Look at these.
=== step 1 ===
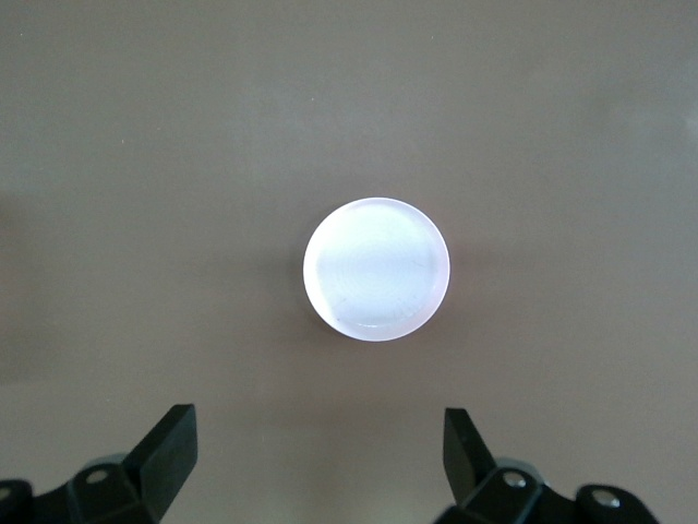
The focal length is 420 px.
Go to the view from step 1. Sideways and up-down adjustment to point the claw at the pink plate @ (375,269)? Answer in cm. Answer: 4.6 right; 0.8 up
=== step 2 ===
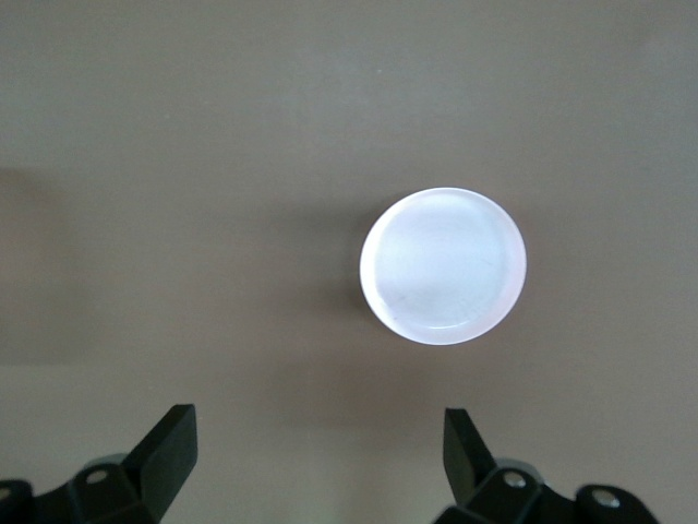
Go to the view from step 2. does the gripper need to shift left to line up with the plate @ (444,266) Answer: no
